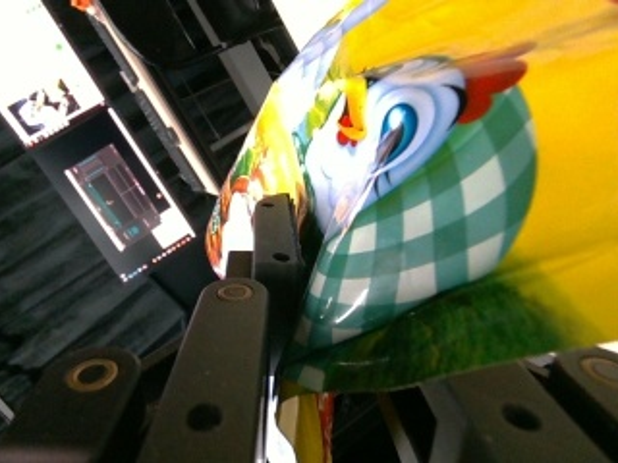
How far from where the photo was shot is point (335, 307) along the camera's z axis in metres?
0.070

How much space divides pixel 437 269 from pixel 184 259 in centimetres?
189.6

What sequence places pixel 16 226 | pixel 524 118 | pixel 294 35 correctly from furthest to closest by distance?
1. pixel 16 226
2. pixel 294 35
3. pixel 524 118

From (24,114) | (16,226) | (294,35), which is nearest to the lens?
(294,35)

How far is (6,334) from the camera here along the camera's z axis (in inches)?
81.72

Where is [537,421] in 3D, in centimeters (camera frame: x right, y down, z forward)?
(2.9, 2.4, 5.5)

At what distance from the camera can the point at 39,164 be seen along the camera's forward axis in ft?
5.358

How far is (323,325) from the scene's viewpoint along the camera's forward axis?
0.072 m

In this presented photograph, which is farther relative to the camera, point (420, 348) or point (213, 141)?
point (213, 141)

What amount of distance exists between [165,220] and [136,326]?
89.7 cm

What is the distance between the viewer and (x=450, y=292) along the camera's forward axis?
6.4cm

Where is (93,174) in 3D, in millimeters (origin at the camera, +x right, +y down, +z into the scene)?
(-899, -238, 1684)

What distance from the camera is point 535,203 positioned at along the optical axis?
2.28 inches

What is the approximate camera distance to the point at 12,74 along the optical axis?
5.003 ft

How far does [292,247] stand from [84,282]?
2.458 metres

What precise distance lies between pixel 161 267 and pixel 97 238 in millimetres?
293

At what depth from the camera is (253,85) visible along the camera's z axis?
1.769 m

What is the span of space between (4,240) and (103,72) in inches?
39.44

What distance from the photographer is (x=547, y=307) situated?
5.8 cm

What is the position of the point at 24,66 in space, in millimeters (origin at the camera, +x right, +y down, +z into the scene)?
(-1101, -639, 1533)

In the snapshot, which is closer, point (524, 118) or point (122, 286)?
point (524, 118)

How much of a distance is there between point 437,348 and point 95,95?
189.8 centimetres
